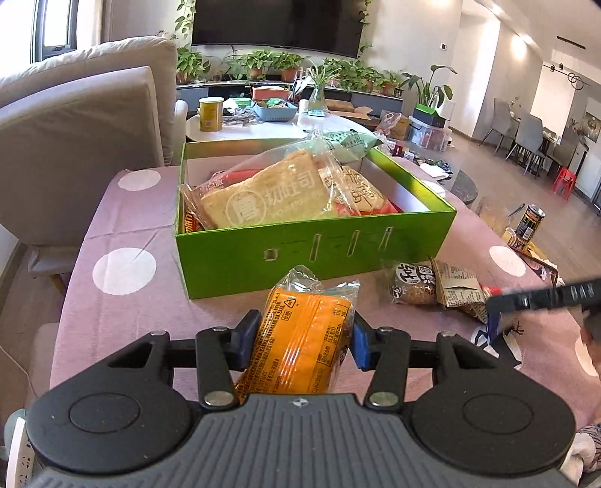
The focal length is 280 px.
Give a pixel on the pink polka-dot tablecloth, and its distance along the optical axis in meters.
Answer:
[123,300], 0.212 meters

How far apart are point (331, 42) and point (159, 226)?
2771mm

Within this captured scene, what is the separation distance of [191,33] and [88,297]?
252.2cm

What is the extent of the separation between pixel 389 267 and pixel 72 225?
780 millimetres

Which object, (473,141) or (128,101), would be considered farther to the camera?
(473,141)

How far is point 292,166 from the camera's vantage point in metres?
0.240

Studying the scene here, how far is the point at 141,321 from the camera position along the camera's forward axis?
0.660 feet

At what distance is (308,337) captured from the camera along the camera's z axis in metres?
0.117

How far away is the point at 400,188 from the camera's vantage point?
1.169ft

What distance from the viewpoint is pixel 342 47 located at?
222.6cm

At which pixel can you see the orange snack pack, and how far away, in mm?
(300, 349), 113 mm

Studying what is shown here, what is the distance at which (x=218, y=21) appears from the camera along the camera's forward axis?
1722 mm

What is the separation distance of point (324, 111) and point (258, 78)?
1.270m

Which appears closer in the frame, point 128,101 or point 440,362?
point 440,362

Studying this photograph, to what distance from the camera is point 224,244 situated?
20.3 centimetres

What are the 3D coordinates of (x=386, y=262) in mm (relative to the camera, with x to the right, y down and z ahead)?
(87, 11, 275)

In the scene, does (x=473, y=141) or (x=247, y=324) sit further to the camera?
(x=473, y=141)

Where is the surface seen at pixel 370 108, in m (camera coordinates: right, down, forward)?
(0.667, -1.360, 2.378)

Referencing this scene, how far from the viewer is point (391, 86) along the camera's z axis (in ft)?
8.271

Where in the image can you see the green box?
(314, 252)
